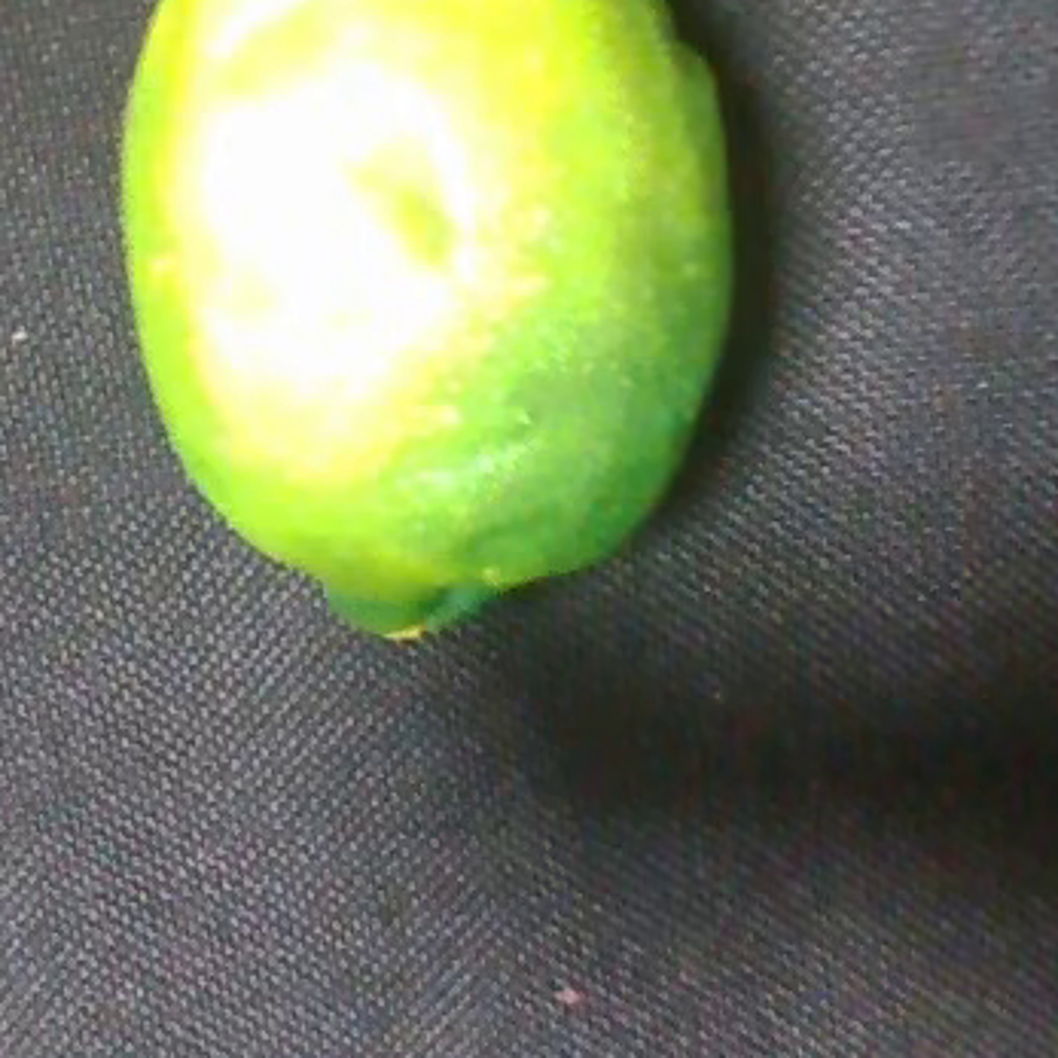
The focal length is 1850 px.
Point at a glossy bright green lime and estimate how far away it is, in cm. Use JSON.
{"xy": [431, 227], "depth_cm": 17.2}
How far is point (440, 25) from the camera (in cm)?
17.2
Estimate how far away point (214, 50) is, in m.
0.18
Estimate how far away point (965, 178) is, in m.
0.22
